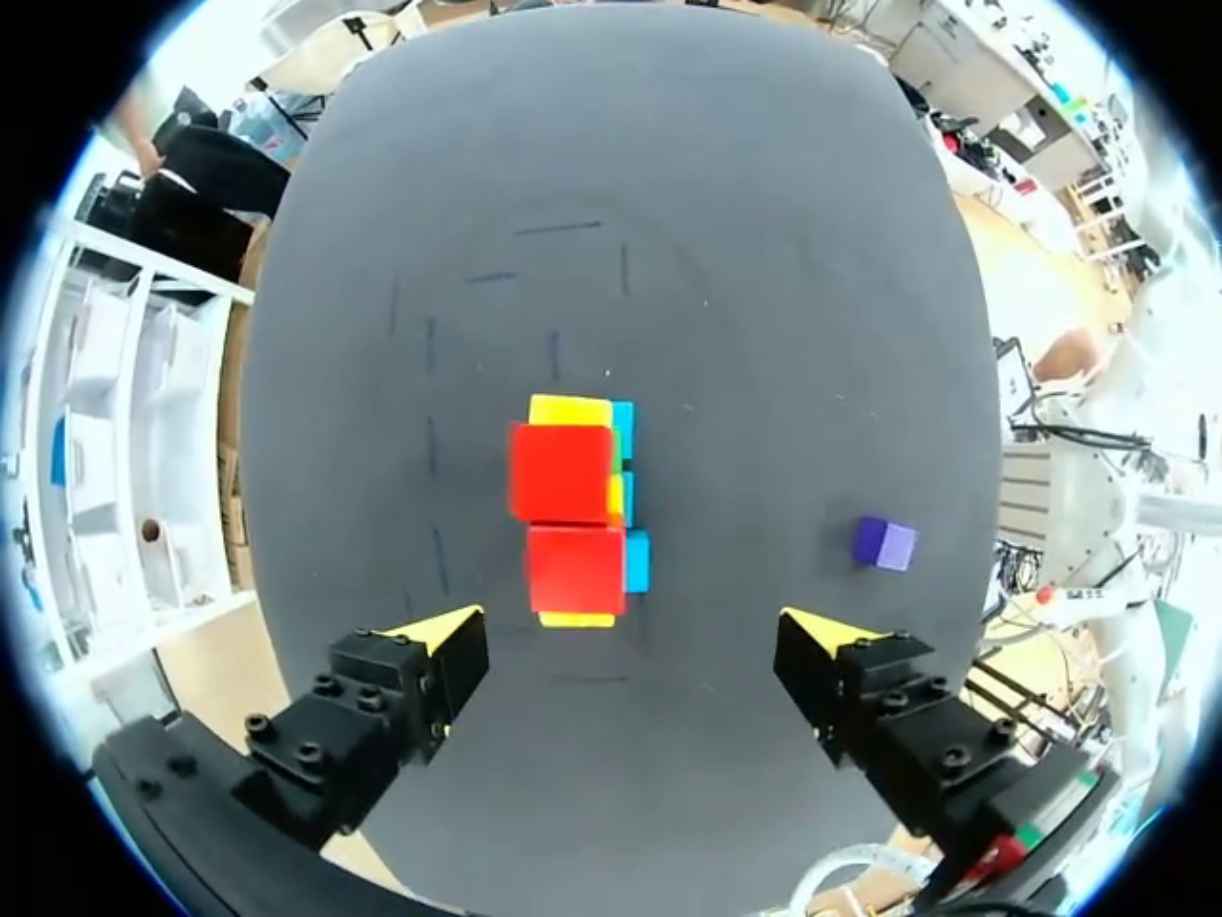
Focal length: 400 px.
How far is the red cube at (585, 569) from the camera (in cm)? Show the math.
Real size ~ 3.0 cm
Opposite edges: (528, 568), (624, 571)
Apparent size = sqrt((624 - 528)**2 + (571 - 568)**2) = 96 px
Depth = focal length * real size / apparent size = 400 * 3.0 / 96 = 12.5 cm
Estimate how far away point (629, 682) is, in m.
0.246
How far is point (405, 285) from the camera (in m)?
0.230
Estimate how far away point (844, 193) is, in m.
0.235
